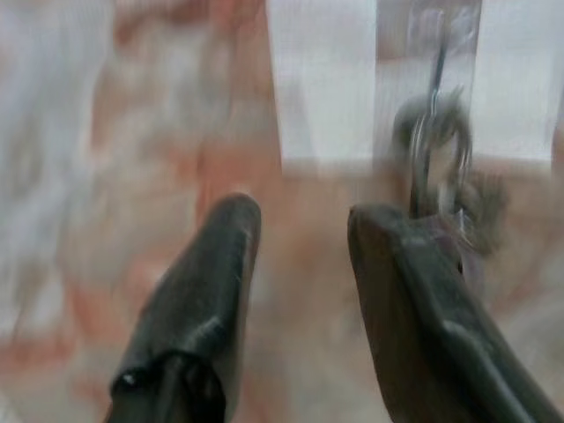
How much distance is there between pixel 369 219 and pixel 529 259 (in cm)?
10.3

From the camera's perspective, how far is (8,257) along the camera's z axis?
147 mm

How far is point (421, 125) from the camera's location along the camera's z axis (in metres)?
0.126

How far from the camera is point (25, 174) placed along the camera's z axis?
135mm

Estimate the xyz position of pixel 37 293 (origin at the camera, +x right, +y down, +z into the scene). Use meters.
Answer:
(-0.107, 0.038, 0.155)

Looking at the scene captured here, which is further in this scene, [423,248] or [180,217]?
[180,217]

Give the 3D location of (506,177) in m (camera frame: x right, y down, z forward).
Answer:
(0.086, -0.012, 0.133)

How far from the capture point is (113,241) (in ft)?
0.480

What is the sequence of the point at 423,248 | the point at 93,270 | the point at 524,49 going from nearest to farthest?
1. the point at 423,248
2. the point at 524,49
3. the point at 93,270

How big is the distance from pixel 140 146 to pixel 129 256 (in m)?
0.048

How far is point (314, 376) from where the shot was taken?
17.6 cm

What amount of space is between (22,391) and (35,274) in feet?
0.240

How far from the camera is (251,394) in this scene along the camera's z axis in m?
0.180

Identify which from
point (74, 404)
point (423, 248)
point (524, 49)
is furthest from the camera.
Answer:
point (74, 404)

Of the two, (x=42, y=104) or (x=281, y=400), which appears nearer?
(x=42, y=104)

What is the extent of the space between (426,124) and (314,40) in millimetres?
50

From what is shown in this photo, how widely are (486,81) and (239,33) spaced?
8.7 cm

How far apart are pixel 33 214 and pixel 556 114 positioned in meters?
0.203

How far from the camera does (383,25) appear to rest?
115 millimetres

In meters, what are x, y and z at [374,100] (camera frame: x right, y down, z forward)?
(0.033, -0.038, 0.124)

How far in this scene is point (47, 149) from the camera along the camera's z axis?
0.131 m

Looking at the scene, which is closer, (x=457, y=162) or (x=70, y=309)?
(x=457, y=162)

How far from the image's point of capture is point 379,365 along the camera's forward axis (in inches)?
3.03
